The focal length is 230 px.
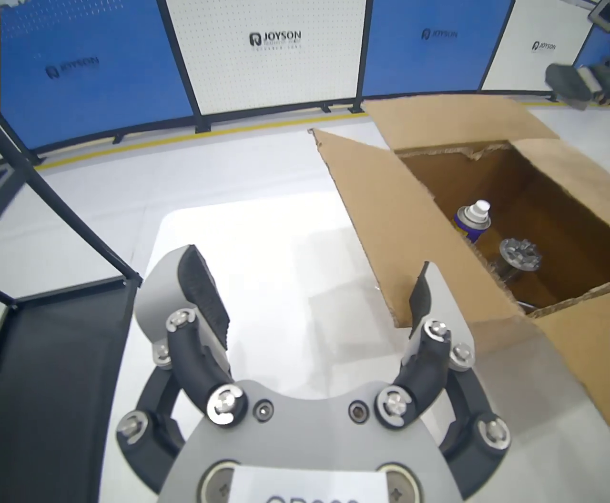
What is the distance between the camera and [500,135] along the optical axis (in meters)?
0.318

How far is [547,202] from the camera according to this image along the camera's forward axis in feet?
1.123

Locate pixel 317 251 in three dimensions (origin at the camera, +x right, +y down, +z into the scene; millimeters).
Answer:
(13, -1, 395)

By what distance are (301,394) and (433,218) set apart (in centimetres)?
24.2

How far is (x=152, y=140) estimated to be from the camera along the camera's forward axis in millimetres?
1914

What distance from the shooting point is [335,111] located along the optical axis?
89.81 inches

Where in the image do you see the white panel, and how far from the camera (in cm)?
(275, 38), 168.8 cm

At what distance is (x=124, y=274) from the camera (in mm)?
563

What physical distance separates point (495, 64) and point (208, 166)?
3128 mm

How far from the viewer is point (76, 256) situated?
3.787 ft

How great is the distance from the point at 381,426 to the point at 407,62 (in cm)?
285.0

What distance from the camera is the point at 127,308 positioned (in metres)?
0.540

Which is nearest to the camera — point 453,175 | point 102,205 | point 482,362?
point 482,362

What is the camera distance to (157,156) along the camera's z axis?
1.764 m

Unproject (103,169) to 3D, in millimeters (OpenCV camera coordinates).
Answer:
(-1590, -633, 1653)

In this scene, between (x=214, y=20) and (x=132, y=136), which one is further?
(x=132, y=136)

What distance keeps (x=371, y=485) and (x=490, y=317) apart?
161mm

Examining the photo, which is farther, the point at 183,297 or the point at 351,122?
the point at 351,122
